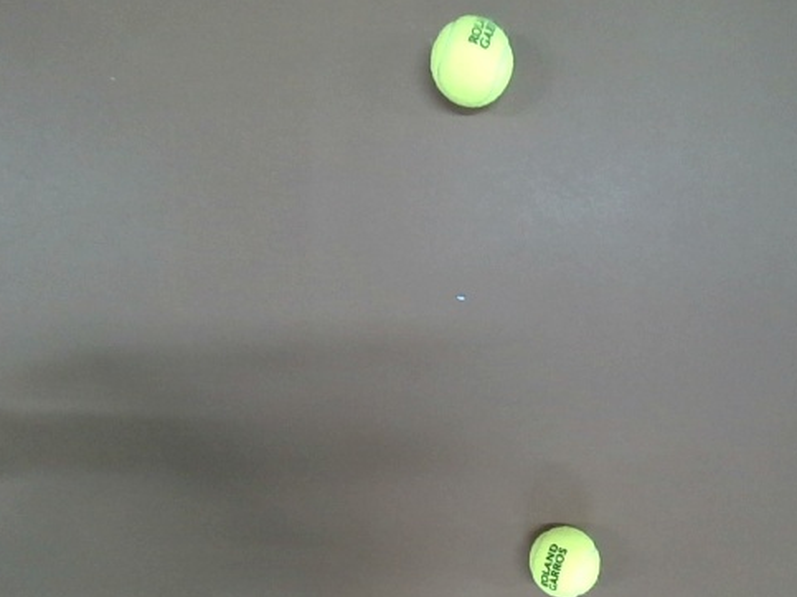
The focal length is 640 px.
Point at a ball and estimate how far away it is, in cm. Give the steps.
Position in the image: (472, 61)
Edges: (431, 61), (512, 61)
Span in the image = 512 - 431 = 81 px
Real span ~ 6.6 cm
Depth = focal length * real span / span in the image = 640 * 6.6 / 81 = 52.1 cm
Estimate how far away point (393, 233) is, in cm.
59.0
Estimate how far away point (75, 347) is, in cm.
61.3
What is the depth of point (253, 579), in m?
0.666
